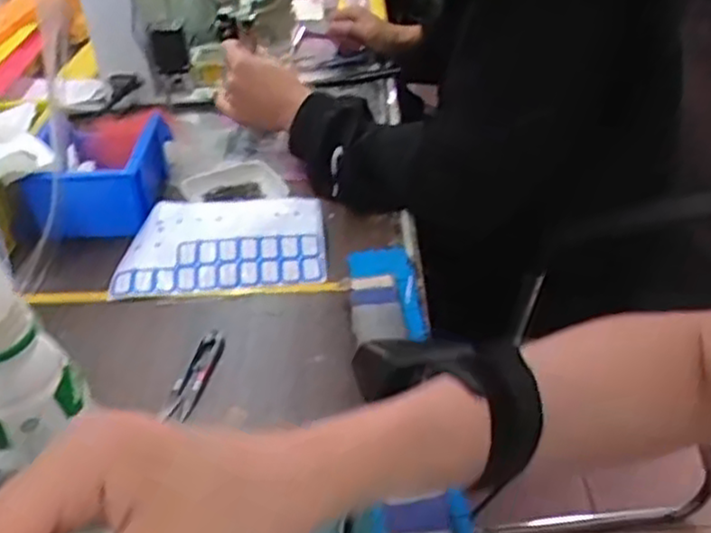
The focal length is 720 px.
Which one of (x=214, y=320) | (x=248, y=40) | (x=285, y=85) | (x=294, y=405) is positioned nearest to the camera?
(x=294, y=405)

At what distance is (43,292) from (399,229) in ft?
1.117

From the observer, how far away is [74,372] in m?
0.385

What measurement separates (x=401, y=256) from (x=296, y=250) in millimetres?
101

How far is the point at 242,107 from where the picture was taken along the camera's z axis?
826mm

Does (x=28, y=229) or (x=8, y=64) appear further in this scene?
(x=8, y=64)

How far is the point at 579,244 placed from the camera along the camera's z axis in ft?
2.670

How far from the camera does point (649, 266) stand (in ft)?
2.749

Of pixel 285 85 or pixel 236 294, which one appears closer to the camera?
pixel 236 294

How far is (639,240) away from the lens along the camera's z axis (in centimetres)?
80.6

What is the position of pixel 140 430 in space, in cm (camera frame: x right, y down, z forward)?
(-7.8, 5.9, 26.2)

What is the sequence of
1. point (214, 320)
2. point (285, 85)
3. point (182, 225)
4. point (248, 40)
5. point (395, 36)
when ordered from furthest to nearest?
point (395, 36), point (248, 40), point (285, 85), point (182, 225), point (214, 320)

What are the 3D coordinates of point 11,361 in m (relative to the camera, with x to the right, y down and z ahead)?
(-0.167, 0.046, 0.353)

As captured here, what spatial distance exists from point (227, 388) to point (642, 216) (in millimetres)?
487

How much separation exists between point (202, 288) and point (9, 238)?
19.3cm

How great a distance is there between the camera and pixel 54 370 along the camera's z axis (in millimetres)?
372

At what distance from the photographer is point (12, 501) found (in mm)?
236

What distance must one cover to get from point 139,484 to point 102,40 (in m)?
0.756

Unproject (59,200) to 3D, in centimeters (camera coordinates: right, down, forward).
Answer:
(-28.3, -6.3, 69.5)

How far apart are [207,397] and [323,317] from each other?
12.1cm

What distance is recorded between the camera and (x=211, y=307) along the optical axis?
643mm

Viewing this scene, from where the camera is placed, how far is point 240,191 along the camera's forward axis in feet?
2.627

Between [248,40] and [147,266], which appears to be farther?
[248,40]
